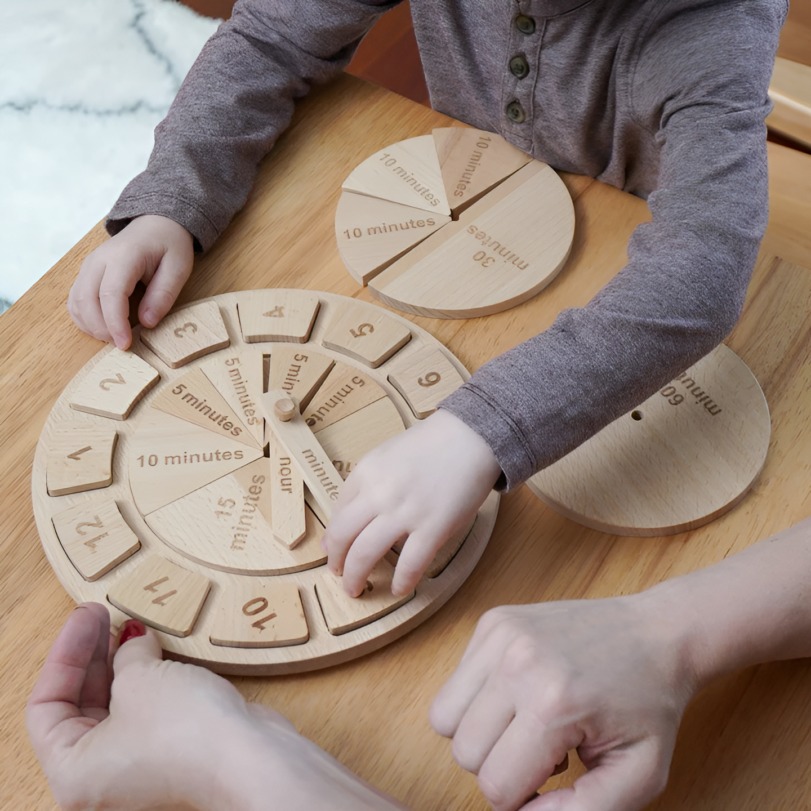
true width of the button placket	0.02 metres.
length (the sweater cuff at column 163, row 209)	0.07 metres.
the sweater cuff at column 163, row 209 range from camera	0.81 metres.
